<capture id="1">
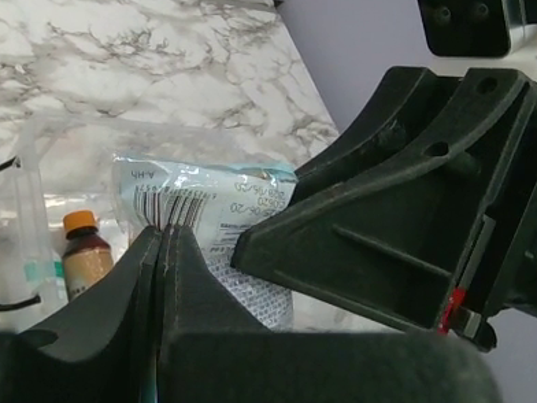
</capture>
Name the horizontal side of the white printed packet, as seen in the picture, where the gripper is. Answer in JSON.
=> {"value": "left"}
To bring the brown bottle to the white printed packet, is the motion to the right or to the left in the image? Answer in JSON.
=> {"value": "right"}
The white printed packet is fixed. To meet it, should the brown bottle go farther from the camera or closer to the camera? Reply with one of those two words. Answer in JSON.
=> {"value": "closer"}
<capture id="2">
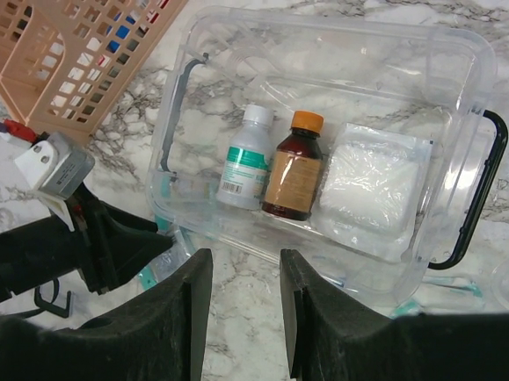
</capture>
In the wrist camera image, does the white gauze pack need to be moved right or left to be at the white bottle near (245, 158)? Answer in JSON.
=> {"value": "left"}
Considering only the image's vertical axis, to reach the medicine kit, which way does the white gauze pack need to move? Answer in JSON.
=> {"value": "up"}
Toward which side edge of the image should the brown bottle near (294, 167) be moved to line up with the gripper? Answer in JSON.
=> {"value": "left"}
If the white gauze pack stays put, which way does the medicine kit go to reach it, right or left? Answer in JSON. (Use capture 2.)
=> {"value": "left"}
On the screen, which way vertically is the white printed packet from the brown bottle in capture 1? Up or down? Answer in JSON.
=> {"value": "up"}
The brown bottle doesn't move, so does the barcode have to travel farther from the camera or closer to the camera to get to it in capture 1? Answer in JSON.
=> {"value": "farther"}
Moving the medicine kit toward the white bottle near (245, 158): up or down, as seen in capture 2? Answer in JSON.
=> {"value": "down"}
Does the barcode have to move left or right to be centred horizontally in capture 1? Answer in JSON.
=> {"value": "right"}
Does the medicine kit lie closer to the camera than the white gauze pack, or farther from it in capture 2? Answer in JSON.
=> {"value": "closer"}
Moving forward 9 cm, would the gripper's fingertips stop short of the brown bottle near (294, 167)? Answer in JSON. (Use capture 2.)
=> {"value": true}
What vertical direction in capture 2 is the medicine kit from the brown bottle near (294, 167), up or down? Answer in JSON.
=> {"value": "up"}
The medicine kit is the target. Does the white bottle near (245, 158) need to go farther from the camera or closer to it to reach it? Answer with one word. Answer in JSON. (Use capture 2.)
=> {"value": "closer"}
